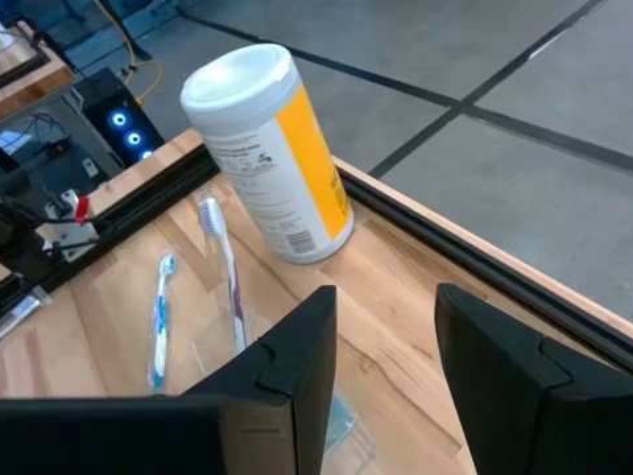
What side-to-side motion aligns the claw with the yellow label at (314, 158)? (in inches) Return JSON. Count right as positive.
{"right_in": -1.9}
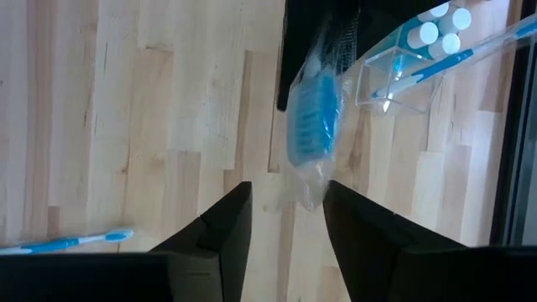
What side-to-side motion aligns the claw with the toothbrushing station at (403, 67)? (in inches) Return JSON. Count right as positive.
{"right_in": 6.0}
